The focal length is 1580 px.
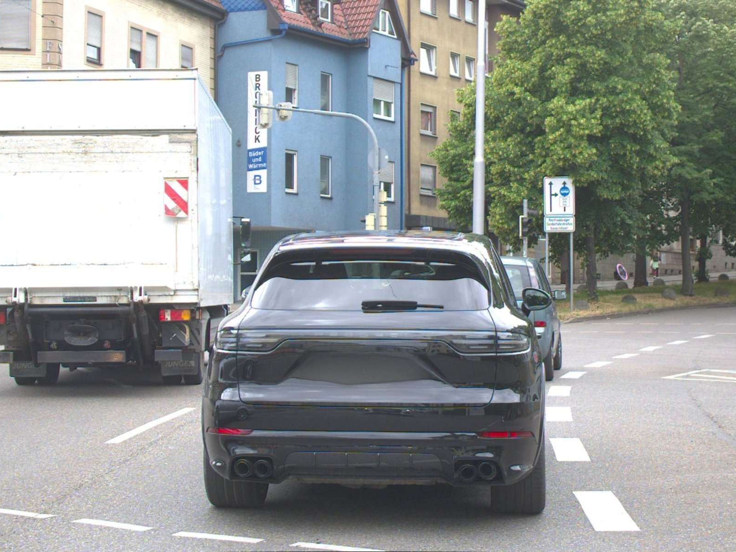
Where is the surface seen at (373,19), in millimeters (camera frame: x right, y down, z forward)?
(205, -10250, 63244)

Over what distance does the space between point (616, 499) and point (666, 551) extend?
5.95 ft

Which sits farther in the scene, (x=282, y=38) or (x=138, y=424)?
(x=282, y=38)

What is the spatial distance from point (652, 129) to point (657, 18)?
3.19 meters

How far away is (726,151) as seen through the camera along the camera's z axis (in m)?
53.5

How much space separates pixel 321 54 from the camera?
60821mm

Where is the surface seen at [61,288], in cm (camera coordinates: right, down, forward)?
(-320, 12, 1639)

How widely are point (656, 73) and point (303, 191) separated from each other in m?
17.2

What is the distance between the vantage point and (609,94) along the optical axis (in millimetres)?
46047

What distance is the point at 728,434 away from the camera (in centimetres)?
1388

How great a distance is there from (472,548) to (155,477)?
3193mm

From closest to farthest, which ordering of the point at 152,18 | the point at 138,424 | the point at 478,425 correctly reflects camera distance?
the point at 478,425, the point at 138,424, the point at 152,18

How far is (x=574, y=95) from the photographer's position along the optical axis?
4618cm

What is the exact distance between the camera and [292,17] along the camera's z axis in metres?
58.5

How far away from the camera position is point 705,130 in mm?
51550

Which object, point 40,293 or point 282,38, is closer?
point 40,293

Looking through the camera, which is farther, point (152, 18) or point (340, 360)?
point (152, 18)

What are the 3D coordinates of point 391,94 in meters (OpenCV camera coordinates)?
(0.93, -7.26, 63.48)

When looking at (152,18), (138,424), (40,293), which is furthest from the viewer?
(152,18)

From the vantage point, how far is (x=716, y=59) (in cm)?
5369

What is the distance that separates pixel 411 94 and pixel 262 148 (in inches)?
335

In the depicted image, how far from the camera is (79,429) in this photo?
13.9 m

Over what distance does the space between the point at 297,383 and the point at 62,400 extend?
893cm
